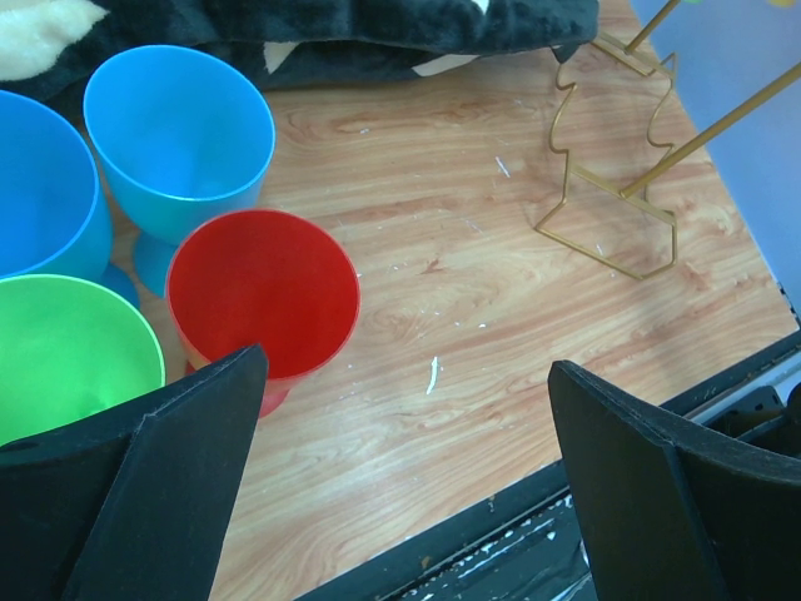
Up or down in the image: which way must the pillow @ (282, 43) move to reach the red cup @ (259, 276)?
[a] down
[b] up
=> a
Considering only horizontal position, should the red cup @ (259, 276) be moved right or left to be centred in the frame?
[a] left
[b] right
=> b
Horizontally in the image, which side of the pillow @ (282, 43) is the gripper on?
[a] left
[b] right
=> b
